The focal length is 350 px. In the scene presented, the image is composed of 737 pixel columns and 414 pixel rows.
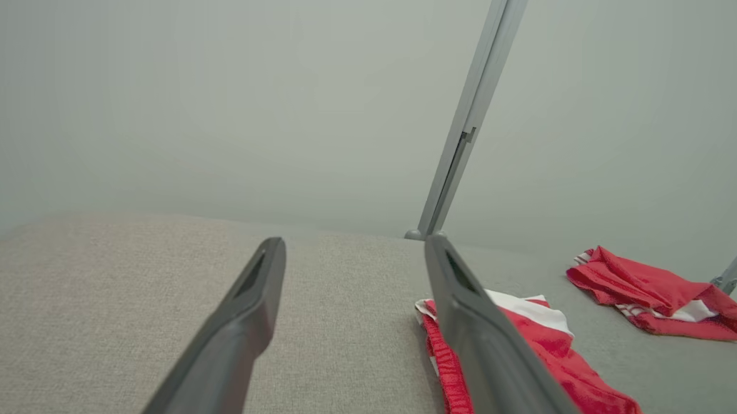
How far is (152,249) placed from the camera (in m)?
0.39

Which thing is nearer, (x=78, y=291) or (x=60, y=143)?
(x=78, y=291)

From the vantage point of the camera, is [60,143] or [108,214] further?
[60,143]

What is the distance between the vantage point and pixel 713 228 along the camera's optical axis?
0.95 meters

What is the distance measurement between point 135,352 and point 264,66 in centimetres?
49.5

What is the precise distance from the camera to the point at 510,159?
789 millimetres

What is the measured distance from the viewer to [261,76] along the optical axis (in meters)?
0.61

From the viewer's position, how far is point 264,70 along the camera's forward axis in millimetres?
610

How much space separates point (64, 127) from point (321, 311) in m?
0.59

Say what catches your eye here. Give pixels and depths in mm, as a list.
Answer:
- garment (578, 377): 260 mm

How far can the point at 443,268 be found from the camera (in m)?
0.09

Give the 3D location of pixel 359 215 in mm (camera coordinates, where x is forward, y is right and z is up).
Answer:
(790, -20, -21)

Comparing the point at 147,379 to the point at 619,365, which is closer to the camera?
the point at 147,379

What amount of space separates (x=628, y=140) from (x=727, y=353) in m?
0.52

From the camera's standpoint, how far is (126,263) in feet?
1.17

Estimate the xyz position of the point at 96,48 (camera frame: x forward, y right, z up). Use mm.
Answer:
(538, -437, 255)

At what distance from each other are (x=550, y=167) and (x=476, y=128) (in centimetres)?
21.3

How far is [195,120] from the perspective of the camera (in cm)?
62.9
